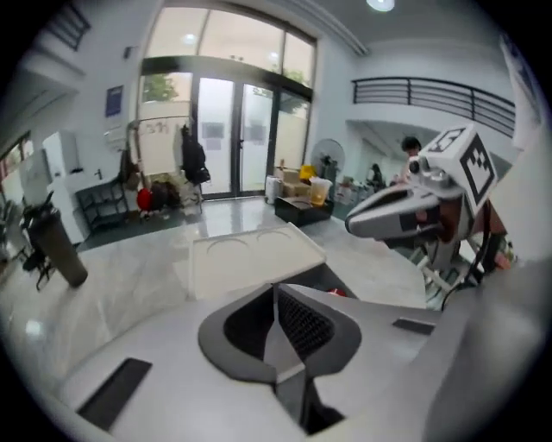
the spot at pixel (x=163, y=165) ↔ the lid located at (x=254, y=258) distance (feet) ... 8.6
the spot at pixel (x=344, y=123) distance from the box located at (x=320, y=279) (feet) ... 14.5
the lid located at (x=254, y=258) range from camera (feet) ... 0.7
